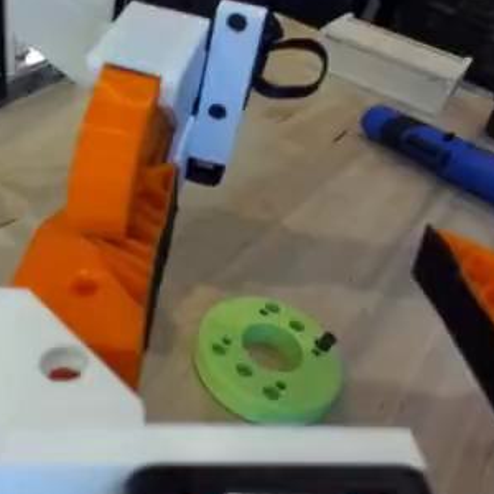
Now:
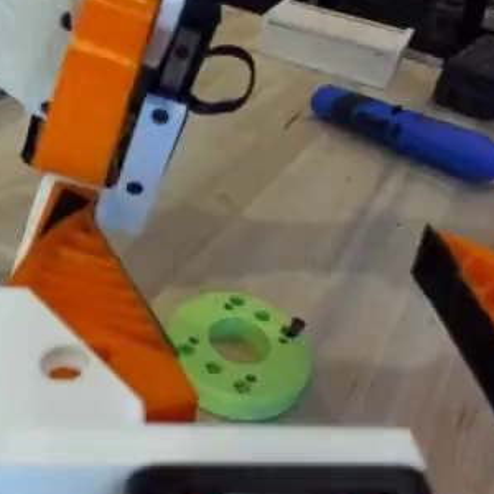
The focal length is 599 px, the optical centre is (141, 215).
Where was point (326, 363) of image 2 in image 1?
[357, 380]
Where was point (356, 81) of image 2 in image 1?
[408, 105]
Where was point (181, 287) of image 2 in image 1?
[217, 288]
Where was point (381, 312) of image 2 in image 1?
[415, 336]
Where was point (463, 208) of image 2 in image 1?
out of view
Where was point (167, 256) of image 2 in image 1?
[205, 255]
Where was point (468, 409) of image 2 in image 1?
out of view
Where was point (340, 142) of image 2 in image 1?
[386, 163]
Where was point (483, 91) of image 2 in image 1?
out of view
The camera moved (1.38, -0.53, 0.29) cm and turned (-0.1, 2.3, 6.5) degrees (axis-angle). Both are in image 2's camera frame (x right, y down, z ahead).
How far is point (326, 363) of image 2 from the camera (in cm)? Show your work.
In image 1: (357, 380)
Lens distortion: small
Without the rotation = (357, 380) rotated by (0.1, -2.3, -6.5) degrees = (347, 353)
Disparity in x = 347 - 326 = 21 px
Pixels from centre = 347 - 141 = 206 px
Depth = (focal length × move right - pixels from centre × move ahead) / disparity = (599 × 1.38 - 206 × 0.29) / 21 = (826.62 - 59.74) / 21 = 766.88 / 21 = 36.5 cm
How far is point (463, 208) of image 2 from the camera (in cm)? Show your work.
In image 1: out of view, so can't triangulate
Depth ≈ 54.7 cm
